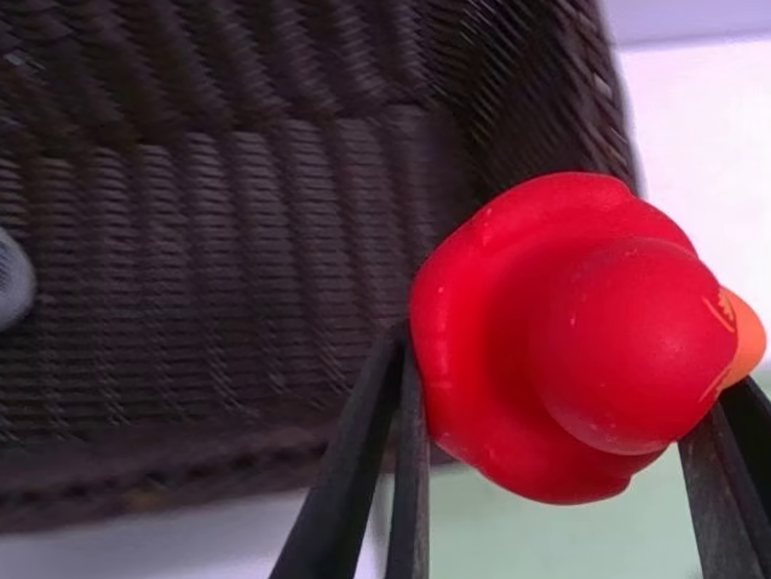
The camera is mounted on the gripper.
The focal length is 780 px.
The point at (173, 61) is six centimetres above the table.
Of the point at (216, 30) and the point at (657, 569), the point at (657, 569) is lower.
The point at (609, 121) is eleven centimetres above the table.
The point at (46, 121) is four centimetres above the table.
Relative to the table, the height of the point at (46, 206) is two centimetres.
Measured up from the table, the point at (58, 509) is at ten centimetres.
